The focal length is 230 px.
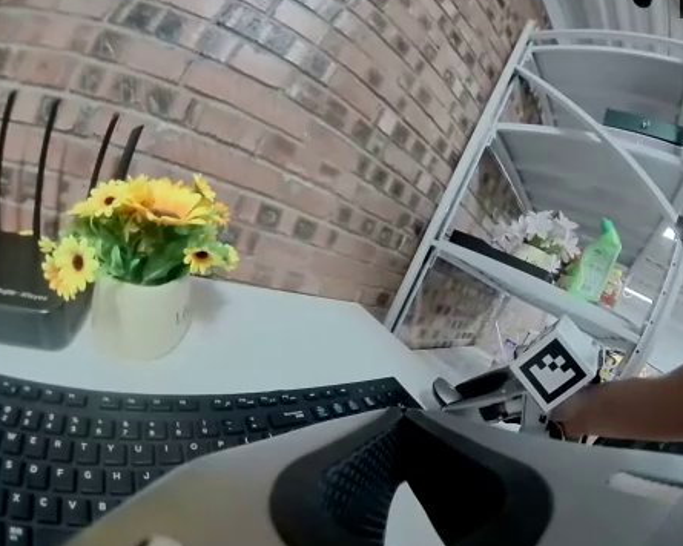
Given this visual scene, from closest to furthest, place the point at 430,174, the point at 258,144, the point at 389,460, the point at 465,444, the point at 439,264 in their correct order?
1. the point at 465,444
2. the point at 389,460
3. the point at 258,144
4. the point at 430,174
5. the point at 439,264

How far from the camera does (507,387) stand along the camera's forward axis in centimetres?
20.6

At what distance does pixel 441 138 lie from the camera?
1.864 ft

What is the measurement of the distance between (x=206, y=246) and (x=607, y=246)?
738 mm

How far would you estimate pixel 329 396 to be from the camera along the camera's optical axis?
22.3 centimetres

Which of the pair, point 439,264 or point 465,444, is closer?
point 465,444

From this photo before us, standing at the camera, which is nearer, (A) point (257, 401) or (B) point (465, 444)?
(B) point (465, 444)

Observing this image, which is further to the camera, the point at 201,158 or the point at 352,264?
the point at 352,264

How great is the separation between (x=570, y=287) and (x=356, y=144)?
601mm

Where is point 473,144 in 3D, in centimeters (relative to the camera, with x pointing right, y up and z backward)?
(36.2, 38.7, -56.1)

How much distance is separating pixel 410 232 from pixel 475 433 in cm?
63.5

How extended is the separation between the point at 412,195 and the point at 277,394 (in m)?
0.574

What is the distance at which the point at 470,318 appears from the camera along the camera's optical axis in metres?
1.086

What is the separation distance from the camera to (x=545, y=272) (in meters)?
0.414

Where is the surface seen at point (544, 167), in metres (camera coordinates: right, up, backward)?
(0.669, 0.390, -0.574)

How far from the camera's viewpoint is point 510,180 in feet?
2.455

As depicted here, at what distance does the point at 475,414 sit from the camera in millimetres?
220

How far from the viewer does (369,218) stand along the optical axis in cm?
57.0

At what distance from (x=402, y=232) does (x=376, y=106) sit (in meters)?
0.329

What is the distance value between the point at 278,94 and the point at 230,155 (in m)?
0.138

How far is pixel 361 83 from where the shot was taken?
1.395 feet

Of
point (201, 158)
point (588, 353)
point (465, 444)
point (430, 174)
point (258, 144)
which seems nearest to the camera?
point (465, 444)

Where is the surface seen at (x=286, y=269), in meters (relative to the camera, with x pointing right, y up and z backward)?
(-0.121, 0.009, -0.520)
